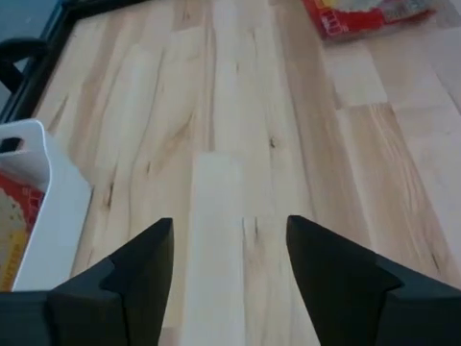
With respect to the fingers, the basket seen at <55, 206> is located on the left.
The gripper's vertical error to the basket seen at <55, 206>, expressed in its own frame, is 5.1 cm down.
